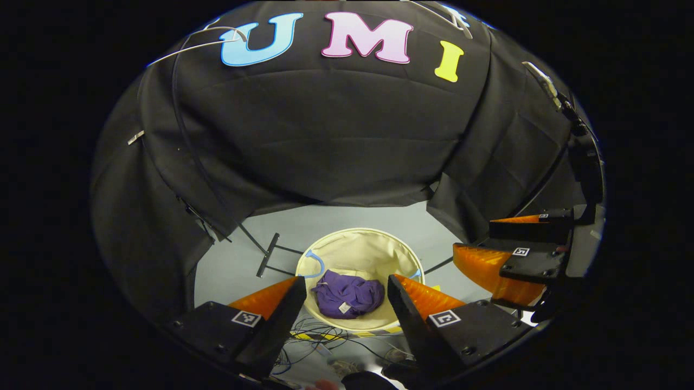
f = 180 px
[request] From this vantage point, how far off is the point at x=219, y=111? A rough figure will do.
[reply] 18 inches
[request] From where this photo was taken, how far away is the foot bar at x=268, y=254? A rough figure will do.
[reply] 35 inches
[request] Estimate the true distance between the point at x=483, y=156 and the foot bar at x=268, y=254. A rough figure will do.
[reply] 55 inches
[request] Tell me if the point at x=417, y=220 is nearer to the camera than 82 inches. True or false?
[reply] true
